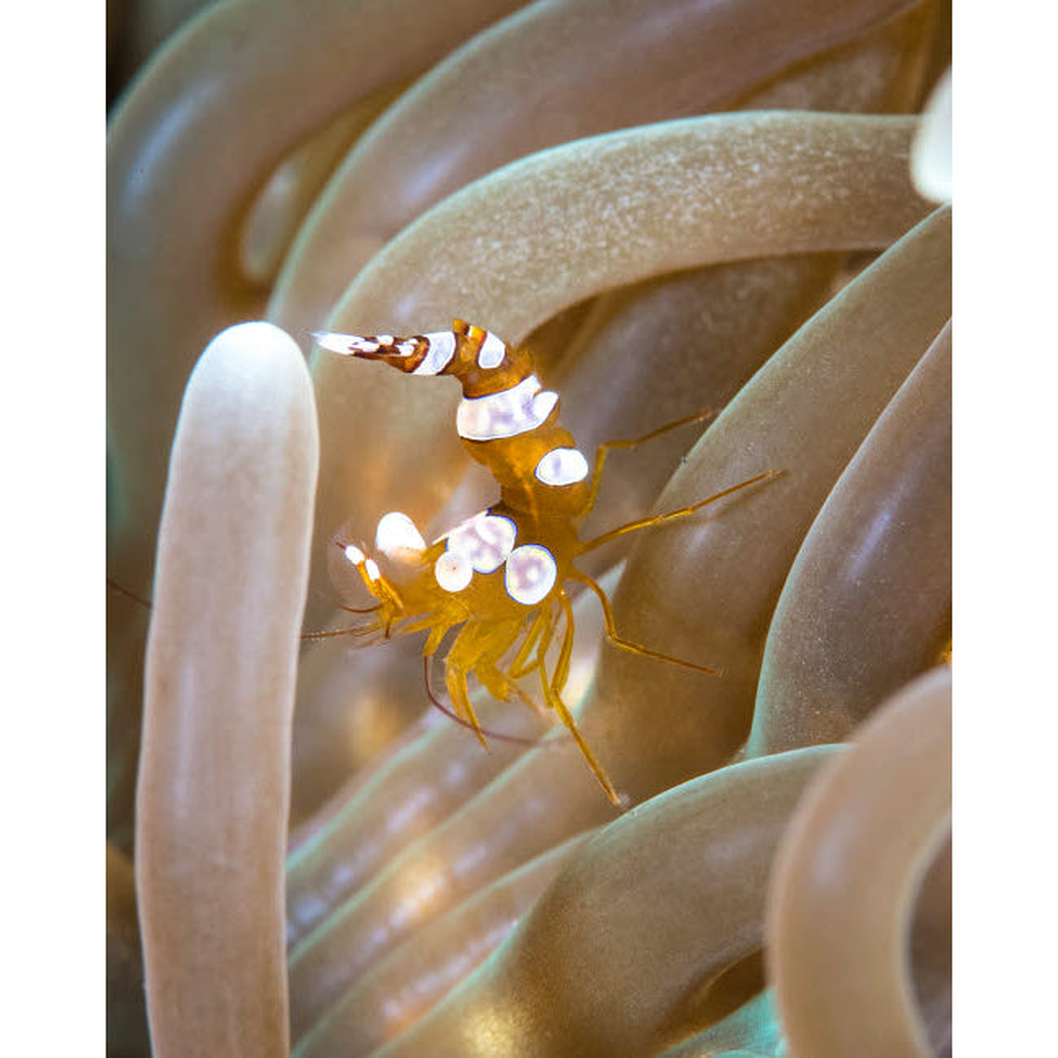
**Question:** Say the depth of the squat shrimp.
Options: 1.6 cm | 3.2 cm | 0.8 cm | 6.6 cm
**Answer:** 6.6 cm

**Question:** Looking at this photo, what's the depth of pixel <734, 686>?
Options: 14.2 cm | 6.4 cm | 9.5 cm
**Answer:** 6.4 cm

**Question:** Give me the depth of pixel <319, 786>.
Options: 12.2 cm | 7.1 cm
**Answer:** 7.1 cm

